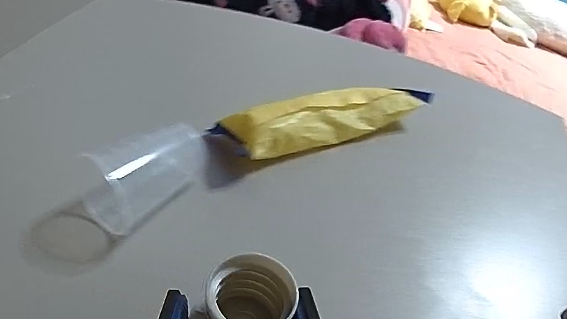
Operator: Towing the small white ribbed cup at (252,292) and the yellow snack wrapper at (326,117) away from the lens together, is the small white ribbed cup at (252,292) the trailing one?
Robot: yes
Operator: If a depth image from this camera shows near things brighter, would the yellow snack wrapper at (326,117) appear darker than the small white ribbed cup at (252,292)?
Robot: yes
